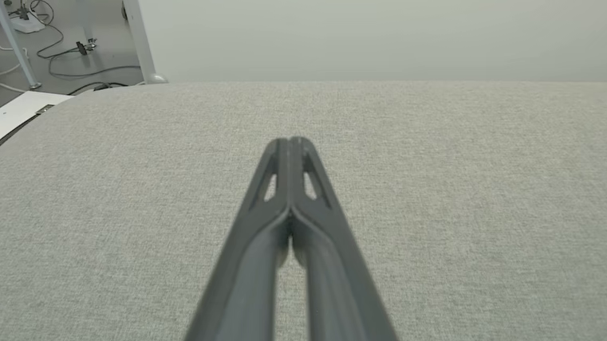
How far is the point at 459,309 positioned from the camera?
9.40 inches

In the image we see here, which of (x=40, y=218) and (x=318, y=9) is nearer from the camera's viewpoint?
(x=40, y=218)

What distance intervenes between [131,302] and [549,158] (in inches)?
13.25

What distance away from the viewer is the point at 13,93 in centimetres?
119.8

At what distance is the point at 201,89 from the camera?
459mm

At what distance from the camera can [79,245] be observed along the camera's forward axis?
0.275m

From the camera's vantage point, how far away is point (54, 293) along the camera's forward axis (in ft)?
0.813

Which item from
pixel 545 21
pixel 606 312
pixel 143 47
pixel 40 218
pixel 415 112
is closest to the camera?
pixel 606 312

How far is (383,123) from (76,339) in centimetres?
29.7

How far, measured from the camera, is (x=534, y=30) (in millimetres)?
622

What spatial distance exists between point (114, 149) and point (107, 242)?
0.118 meters

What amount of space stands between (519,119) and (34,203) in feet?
1.467

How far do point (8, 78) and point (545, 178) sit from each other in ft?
5.255

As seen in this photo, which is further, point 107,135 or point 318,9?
point 318,9

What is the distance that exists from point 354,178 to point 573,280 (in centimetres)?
15.1

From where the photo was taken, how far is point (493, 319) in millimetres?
235

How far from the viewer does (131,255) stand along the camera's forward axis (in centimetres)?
26.8

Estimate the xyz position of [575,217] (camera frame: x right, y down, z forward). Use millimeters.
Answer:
(190, 32, 286)

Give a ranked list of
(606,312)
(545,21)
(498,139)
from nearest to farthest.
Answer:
(606,312), (498,139), (545,21)

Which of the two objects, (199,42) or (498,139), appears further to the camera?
(199,42)

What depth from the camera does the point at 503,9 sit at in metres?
0.603

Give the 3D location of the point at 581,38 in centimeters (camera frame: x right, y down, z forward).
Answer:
(44.6, -21.2, 62.4)

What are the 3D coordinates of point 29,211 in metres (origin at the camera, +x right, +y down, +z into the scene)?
(-0.224, 0.035, 0.304)
